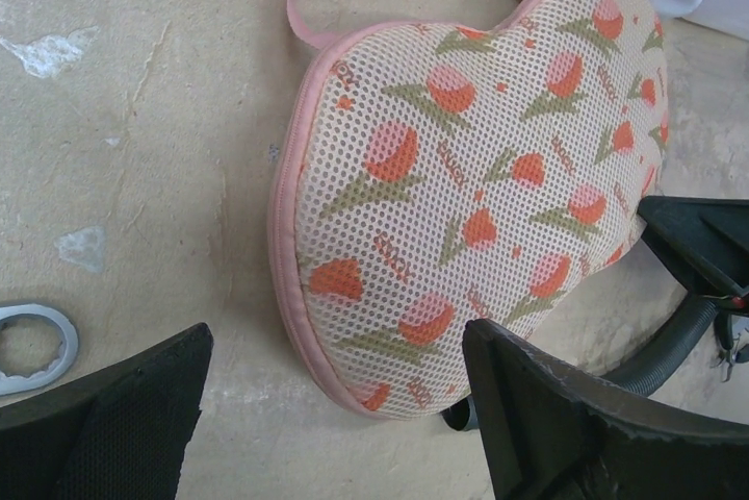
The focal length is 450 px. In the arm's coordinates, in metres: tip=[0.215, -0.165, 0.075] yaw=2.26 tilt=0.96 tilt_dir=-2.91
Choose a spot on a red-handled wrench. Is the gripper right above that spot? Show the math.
Red-handled wrench: pixel (19, 349)
Where the gripper would land: (312, 320)
Error right in the image ≈ -0.094 m
Error up in the image ≈ -0.008 m
Image right, in the arm's axes = (cos(yaw), sin(yaw)) = (cos(2.26), sin(2.26)) = (-0.636, 0.772)
Image up, in the arm's axes = (-sin(yaw), cos(yaw)) = (-0.772, -0.636)
Move = error right × image right + error up × image up = -0.094 × (-0.636, 0.772) + (-0.008) × (-0.772, -0.636) = (0.066, -0.067) m
Goal = tip + move = (0.215, -0.165) + (0.066, -0.067) = (0.281, -0.232) m
Distance to move = √(0.066² + (-0.067)²) = 0.094 m
Lined up (within 0.02 m)? 0.094 ≥ 0.02, so no
